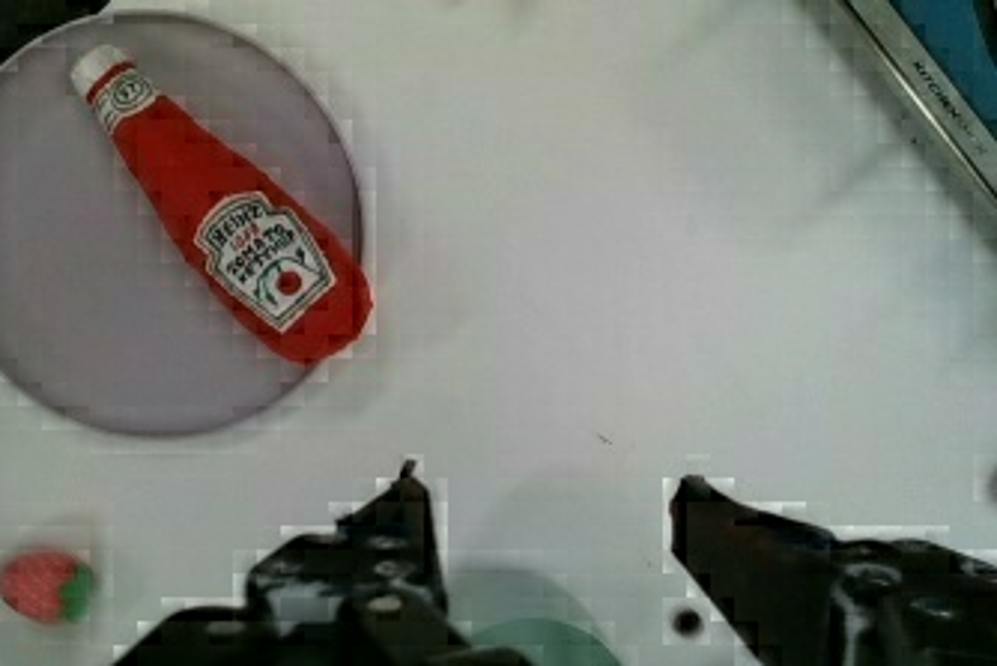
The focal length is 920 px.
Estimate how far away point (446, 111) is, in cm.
52.6
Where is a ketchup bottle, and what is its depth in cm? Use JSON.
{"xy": [270, 258], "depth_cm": 47.0}
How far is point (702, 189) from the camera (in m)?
0.543
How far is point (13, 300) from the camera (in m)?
0.520
